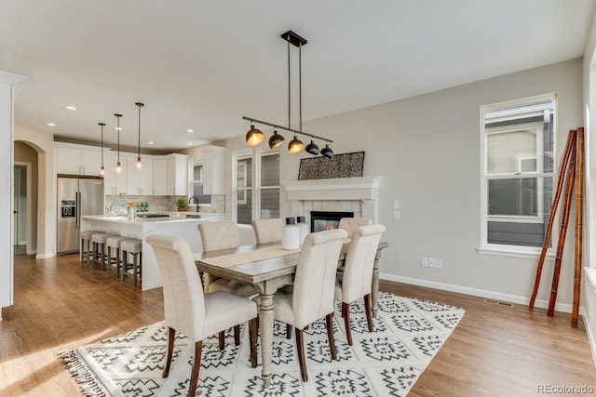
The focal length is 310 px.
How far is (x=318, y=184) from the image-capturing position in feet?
16.5

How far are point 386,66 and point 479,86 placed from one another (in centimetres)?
130

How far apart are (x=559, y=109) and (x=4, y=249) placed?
19.0ft

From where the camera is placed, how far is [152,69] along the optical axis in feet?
10.8

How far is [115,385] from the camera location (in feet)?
6.67

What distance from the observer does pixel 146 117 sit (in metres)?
5.20

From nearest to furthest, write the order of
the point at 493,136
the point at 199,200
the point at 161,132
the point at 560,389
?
the point at 560,389 < the point at 493,136 < the point at 161,132 < the point at 199,200

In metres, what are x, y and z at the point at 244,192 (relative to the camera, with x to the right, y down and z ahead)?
(-1.16, -0.12, 6.79)

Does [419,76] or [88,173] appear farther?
[88,173]

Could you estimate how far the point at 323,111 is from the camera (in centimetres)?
493

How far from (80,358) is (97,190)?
560cm

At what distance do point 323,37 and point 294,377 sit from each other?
267 centimetres

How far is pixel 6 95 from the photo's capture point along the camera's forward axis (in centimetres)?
307

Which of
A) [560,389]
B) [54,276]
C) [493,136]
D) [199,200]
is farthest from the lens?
[199,200]

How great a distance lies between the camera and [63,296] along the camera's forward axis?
12.7 feet

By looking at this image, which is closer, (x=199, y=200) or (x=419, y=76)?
(x=419, y=76)

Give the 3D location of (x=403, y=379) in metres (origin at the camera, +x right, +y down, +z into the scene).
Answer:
(0.70, 1.21, 2.09)

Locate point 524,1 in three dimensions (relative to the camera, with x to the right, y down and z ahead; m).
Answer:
(1.62, -1.41, 2.25)

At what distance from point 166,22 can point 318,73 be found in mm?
1621

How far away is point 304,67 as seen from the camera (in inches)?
130

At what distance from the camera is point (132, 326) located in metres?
2.95

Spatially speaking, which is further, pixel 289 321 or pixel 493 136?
pixel 493 136

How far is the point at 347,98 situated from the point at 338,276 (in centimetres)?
256
